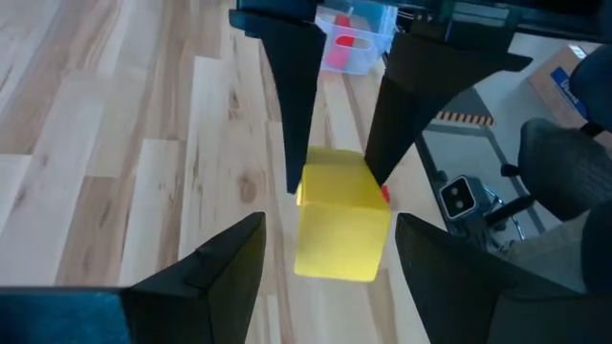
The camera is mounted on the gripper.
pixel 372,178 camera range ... 5.3 in
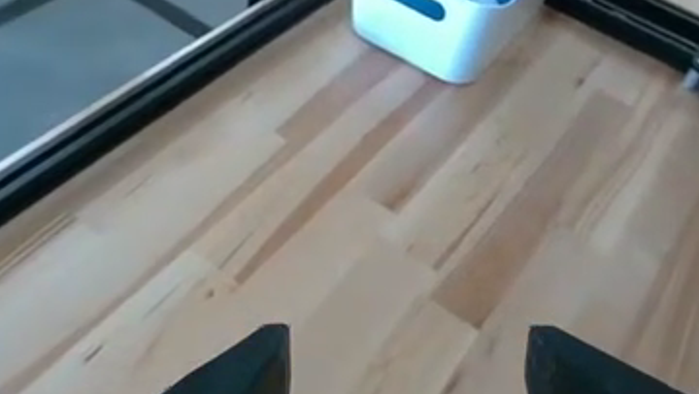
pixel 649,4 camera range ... 24.9 in
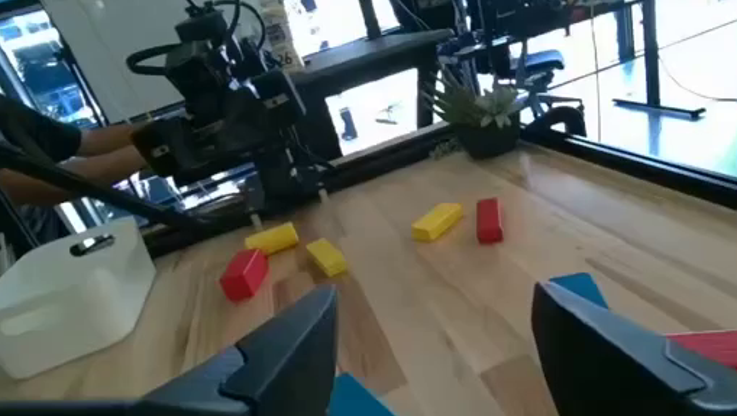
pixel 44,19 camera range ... 111.8 in
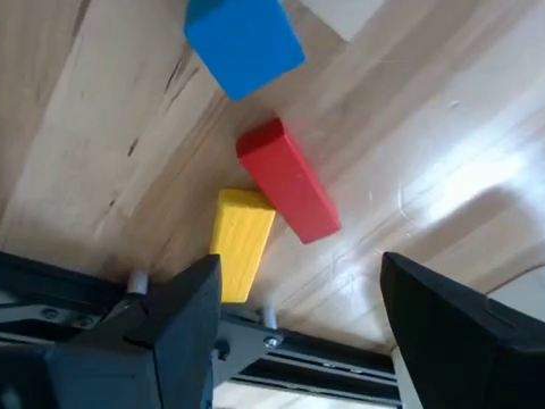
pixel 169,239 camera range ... 8.9 in
